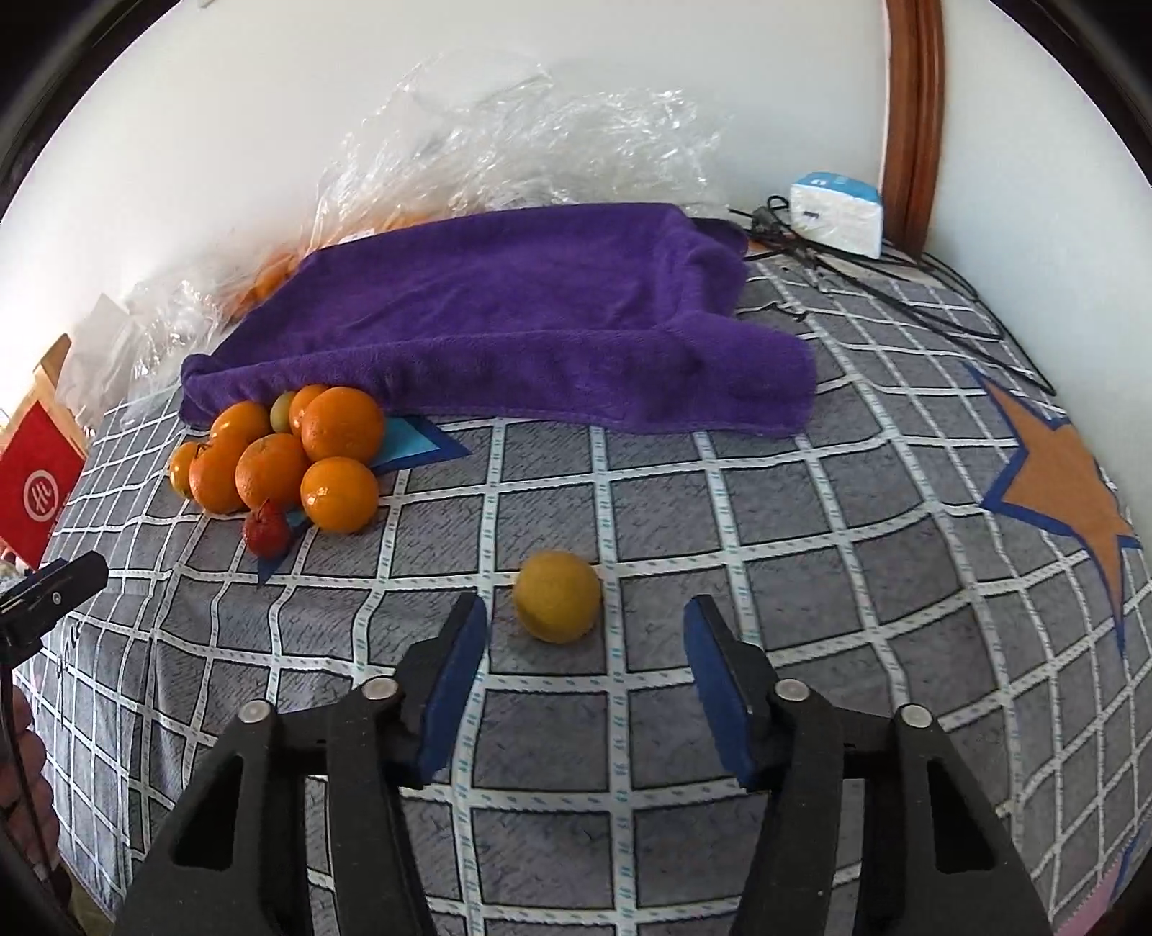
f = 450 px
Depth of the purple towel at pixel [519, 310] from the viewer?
24.8 cm
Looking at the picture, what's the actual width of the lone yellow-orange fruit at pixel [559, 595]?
2.6 cm
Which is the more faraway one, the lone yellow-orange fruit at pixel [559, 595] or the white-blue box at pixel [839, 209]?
the white-blue box
